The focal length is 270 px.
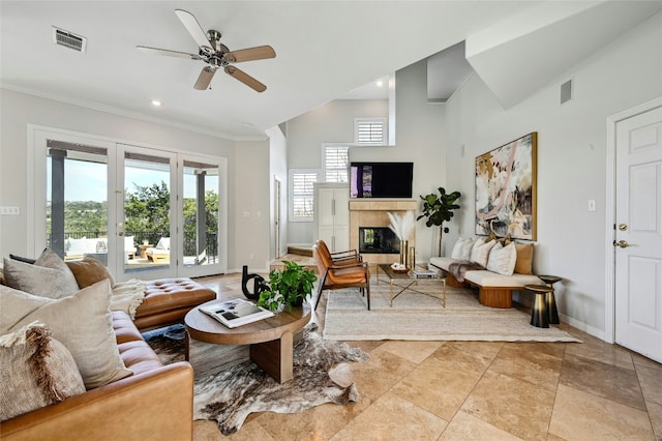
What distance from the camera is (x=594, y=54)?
259 cm

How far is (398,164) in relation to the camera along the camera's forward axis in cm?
601

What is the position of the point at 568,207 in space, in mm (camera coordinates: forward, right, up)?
(2914, 2545, 139)

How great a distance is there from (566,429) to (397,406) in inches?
34.5

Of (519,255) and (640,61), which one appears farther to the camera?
(519,255)

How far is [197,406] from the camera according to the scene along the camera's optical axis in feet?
5.28

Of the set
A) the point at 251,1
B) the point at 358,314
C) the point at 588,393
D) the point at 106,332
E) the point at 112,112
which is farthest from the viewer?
the point at 112,112

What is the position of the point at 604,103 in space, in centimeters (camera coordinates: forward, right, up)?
(252, 254, 109)

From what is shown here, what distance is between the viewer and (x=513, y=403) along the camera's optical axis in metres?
1.65

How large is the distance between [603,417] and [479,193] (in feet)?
11.7

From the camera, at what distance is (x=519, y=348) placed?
7.70 ft

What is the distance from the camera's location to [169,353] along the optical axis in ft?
7.40

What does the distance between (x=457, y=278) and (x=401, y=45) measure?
3.03 m

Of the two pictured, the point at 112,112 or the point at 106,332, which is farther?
the point at 112,112

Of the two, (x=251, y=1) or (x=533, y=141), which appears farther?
(x=533, y=141)

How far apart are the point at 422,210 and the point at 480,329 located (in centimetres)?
363

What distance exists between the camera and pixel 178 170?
4.77 m

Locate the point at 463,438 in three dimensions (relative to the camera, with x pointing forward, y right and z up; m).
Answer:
(1.39, 0.68, -1.11)

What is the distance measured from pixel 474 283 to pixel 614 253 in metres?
1.36

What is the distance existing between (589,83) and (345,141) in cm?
535

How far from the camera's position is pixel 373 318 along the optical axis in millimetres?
2998

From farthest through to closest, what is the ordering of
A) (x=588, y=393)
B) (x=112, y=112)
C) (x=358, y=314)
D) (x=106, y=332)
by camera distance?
(x=112, y=112)
(x=358, y=314)
(x=588, y=393)
(x=106, y=332)

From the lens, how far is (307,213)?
753 centimetres
